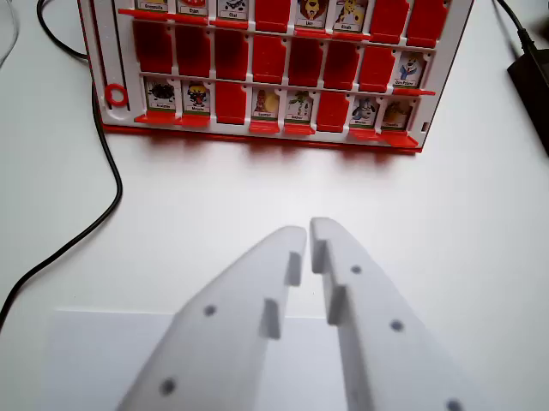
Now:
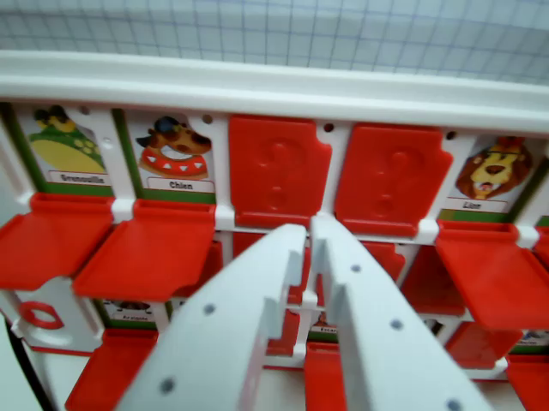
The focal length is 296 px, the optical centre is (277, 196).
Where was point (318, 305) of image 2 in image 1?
[253, 82]
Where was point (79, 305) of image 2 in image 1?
[139, 83]
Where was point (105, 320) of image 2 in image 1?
[146, 107]
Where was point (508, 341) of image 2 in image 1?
[343, 109]
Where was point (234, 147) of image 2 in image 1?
out of view
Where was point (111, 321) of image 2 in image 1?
[149, 107]
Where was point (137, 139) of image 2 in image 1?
out of view
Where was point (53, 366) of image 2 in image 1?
[112, 141]
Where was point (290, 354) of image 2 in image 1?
[242, 124]
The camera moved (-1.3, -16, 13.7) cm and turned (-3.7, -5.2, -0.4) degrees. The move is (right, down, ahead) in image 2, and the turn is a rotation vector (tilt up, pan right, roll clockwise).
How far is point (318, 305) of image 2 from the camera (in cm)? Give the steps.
Same point in image 1: (253, 82)
Lens distortion: small
Without the rotation = (253, 82) rotated by (3.7, 5.2, 0.4) degrees = (281, 60)
Shift in y = 60 - 305 = -245 px
Pixels from centre = 60 - 196 = -136 px
Depth = (focal length · move down - pixels from centre · move ahead) / shift = (296 · (-16) - (-136) · 13.7) / (-245) = (-4736 - (-1863.2)) / (-245) = -2872.8 / (-245) = 11.7 cm
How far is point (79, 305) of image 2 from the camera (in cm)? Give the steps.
Same point in image 1: (139, 83)
Lens distortion: small
Without the rotation = (139, 83) rotated by (3.7, 5.2, 0.4) degrees = (168, 64)
Shift in y = 64 - 305 = -241 px
Pixels from centre = 64 - 196 = -132 px
Depth = (focal length · move down - pixels from centre · move ahead) / shift = (296 · (-16) - (-132) · 13.7) / (-241) = (-4736 - (-1808.4)) / (-241) = -2927.6 / (-241) = 12.1 cm
